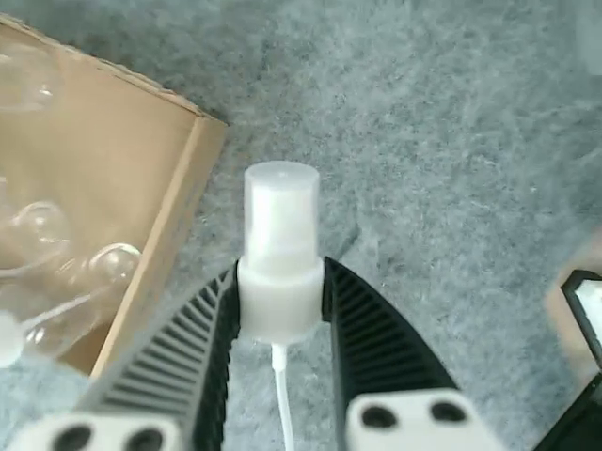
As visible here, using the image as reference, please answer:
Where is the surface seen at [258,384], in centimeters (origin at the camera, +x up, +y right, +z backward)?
(-9.9, -2.6, -27.0)

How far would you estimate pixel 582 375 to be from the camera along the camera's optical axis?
248 mm

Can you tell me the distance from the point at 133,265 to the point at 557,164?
0.804 feet

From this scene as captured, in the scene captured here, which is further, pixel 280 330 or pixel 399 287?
pixel 399 287

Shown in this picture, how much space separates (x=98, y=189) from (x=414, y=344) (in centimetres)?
21.8

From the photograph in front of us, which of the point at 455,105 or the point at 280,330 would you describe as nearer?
the point at 280,330

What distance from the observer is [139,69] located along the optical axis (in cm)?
23.5

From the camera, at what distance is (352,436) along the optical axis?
0.070 metres

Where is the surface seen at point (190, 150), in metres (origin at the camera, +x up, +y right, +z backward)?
(0.037, -0.052, -0.202)

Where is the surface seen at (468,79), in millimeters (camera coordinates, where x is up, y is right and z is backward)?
(76, 87, -218)

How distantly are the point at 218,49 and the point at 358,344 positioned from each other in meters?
0.188

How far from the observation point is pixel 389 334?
0.097 metres

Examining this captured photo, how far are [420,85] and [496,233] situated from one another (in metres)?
0.091

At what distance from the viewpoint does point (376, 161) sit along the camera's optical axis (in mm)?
232

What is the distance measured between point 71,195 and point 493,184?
0.788 ft

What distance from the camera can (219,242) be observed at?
0.828 feet

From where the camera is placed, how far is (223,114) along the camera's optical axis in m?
0.234

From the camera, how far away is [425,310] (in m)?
0.249

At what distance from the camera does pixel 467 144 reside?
0.225m

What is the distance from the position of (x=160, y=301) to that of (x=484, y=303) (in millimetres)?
193
